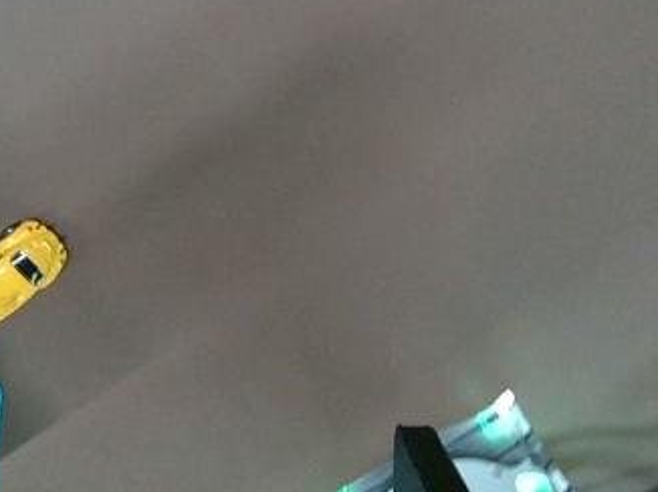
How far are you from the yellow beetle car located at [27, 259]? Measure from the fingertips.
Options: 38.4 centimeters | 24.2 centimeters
38.4 centimeters
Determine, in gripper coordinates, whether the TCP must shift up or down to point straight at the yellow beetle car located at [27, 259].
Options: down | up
down
